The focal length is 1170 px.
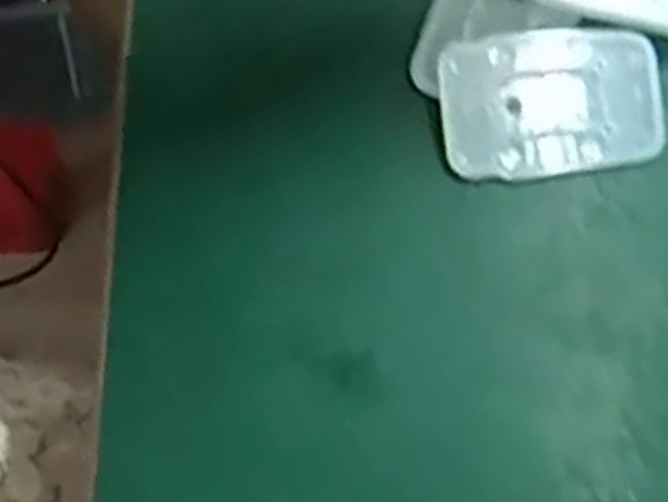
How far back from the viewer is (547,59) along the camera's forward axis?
38.3 centimetres

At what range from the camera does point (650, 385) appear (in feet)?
1.17

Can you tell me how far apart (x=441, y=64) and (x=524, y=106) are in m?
0.03

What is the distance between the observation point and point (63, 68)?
31.2cm

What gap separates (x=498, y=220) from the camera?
0.37 m

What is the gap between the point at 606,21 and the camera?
38.5cm

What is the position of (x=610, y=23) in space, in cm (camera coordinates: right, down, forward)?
(8.7, -7.2, 38.5)

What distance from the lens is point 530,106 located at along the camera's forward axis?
14.90 inches

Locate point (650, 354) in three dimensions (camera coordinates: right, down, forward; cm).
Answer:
(9.5, 3.1, 35.8)

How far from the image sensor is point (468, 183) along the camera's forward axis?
0.37m

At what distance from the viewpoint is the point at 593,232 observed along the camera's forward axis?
370mm

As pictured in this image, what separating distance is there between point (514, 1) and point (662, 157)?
69 mm

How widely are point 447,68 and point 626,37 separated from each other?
0.189 ft

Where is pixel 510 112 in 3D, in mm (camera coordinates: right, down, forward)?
(55, -43, 377)

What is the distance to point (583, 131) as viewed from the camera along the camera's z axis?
0.38 m
